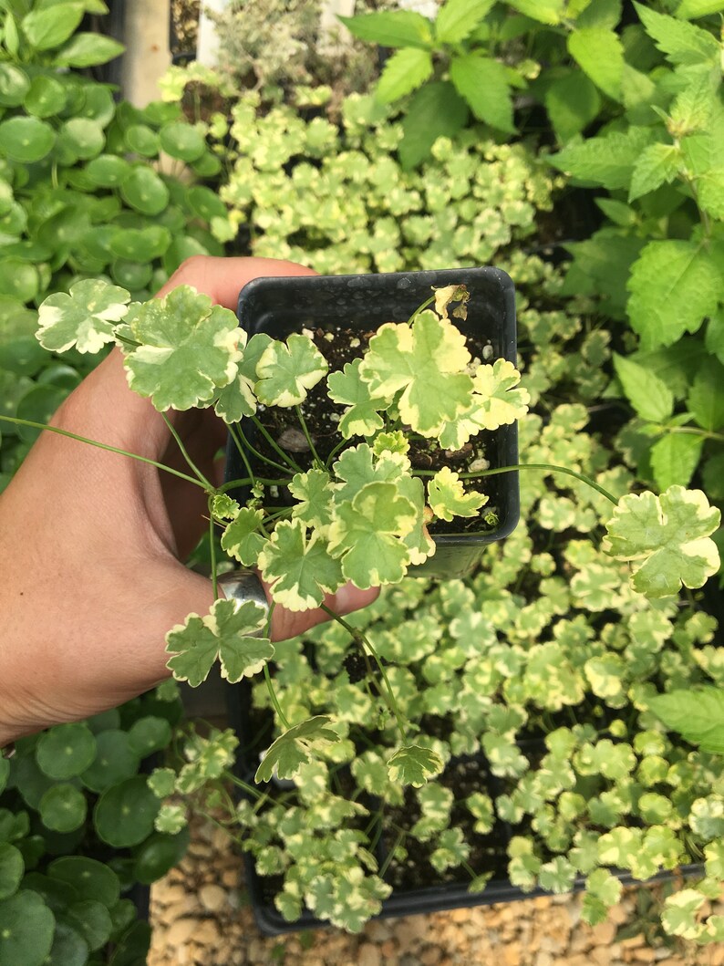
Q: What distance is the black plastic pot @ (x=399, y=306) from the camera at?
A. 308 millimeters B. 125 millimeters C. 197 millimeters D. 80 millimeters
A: A. 308 millimeters
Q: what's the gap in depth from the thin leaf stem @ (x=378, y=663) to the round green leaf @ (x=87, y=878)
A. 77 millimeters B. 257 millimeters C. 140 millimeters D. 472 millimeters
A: C. 140 millimeters
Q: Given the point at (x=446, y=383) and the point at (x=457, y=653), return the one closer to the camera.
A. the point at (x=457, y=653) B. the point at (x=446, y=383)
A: B. the point at (x=446, y=383)
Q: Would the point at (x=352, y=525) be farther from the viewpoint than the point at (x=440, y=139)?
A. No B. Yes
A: A. No
